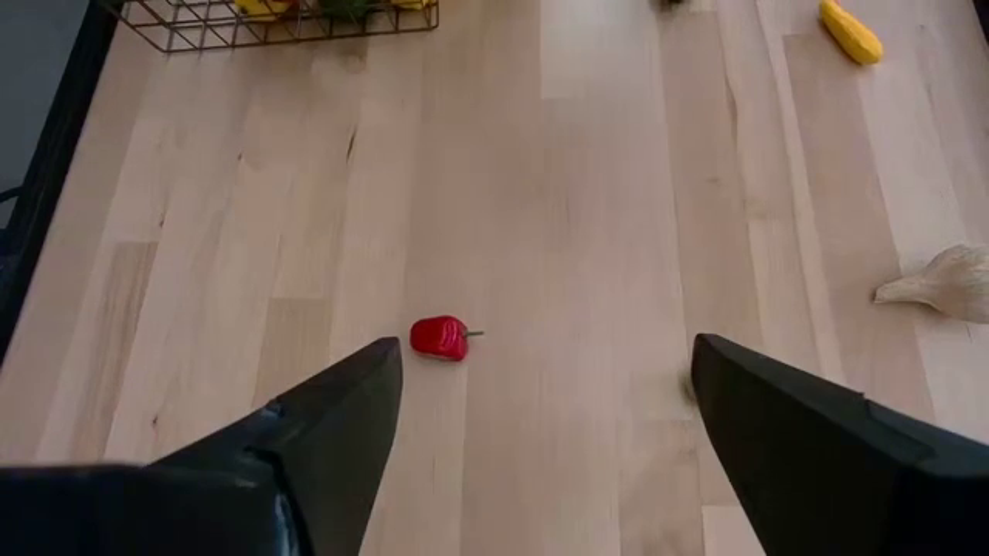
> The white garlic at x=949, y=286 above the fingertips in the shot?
Yes
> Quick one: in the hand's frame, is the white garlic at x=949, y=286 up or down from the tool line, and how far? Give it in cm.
Down: 5.2 centimeters
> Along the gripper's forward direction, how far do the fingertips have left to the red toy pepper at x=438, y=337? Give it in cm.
18.5 centimeters
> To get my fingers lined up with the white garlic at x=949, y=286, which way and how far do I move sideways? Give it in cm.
Right: 26.1 centimeters
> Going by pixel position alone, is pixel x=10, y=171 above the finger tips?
Yes
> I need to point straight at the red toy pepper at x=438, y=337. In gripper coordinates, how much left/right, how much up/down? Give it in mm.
Left: 45 millimeters; down: 87 millimeters
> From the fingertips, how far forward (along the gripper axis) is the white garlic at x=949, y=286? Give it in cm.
18.4 centimeters
